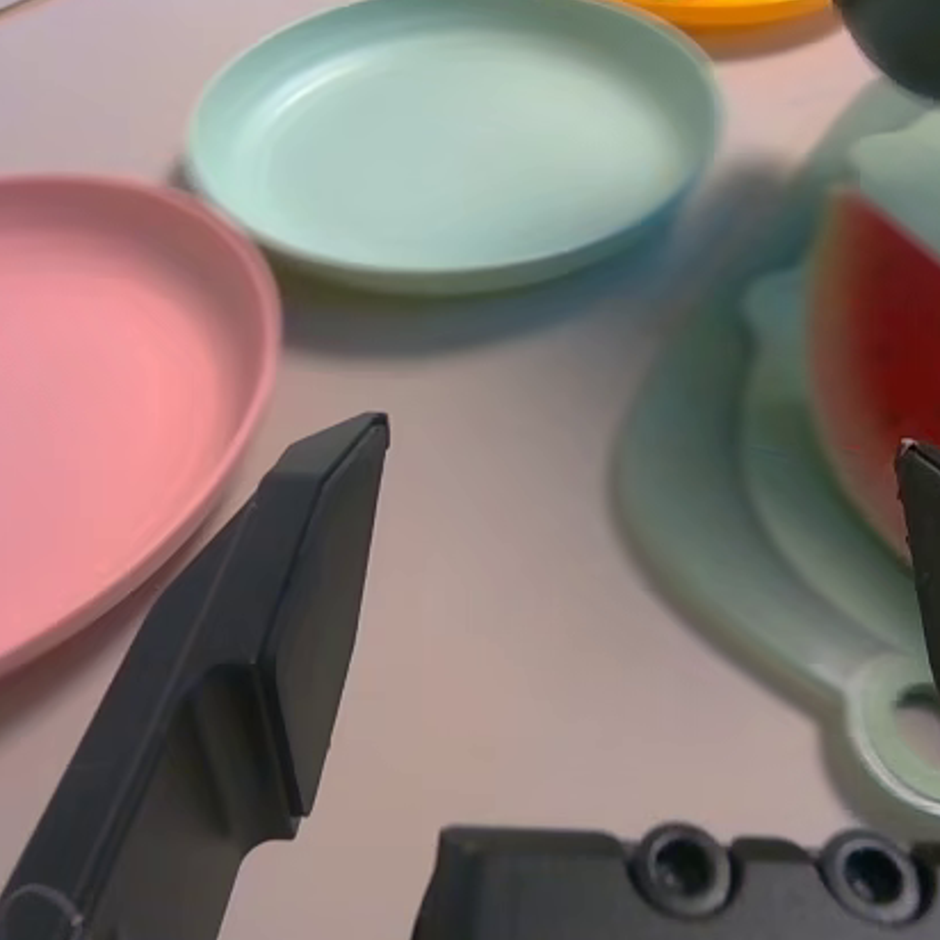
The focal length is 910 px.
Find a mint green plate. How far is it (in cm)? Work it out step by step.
Position in the image: (484, 135)
Edges: (188, 166), (719, 113)
Span in the image = √((719 - 188)² + (166 - 113)²) = 534 px
True span ≈ 18.4 cm
Depth = focal length × true span / span in the image = 910 × 18.4 / 534 = 31.4 cm
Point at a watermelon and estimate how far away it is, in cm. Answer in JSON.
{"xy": [920, 357], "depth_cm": 19.7}
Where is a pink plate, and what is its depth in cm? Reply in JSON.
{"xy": [58, 341], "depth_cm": 27.0}
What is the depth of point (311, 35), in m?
0.365
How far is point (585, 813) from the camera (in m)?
0.183
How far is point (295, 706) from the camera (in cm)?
8.7
